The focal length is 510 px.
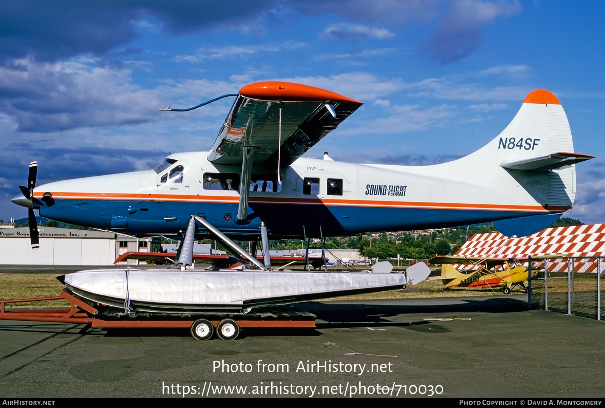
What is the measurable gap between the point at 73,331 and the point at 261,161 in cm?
529

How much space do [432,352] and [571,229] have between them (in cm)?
1976

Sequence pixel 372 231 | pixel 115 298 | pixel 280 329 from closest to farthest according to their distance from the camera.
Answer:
pixel 115 298, pixel 280 329, pixel 372 231

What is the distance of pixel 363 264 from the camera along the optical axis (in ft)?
245

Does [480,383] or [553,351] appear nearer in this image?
[480,383]

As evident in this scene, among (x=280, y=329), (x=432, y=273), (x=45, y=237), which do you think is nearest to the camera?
(x=280, y=329)

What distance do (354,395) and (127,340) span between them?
5.00m

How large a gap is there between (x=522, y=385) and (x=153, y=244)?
52.9 meters

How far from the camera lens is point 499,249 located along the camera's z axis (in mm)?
29438

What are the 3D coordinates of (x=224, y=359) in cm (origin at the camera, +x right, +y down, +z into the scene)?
(-115, 228, 746)

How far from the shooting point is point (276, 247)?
7462cm

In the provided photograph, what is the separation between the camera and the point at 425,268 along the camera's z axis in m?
10.5

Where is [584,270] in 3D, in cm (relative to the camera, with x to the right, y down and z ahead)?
(956, 225, 1720)

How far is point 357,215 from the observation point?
12281mm

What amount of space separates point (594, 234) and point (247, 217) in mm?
17655

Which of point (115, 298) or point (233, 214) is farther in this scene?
point (233, 214)

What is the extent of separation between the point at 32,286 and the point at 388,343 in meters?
19.3

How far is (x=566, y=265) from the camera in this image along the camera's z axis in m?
20.4

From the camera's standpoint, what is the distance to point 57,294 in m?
18.6

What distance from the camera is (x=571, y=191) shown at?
44.4 ft

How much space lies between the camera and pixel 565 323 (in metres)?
11.5

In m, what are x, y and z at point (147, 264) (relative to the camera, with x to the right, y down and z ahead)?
(-15.74, 6.13, 51.62)

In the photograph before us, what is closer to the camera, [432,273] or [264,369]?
[264,369]
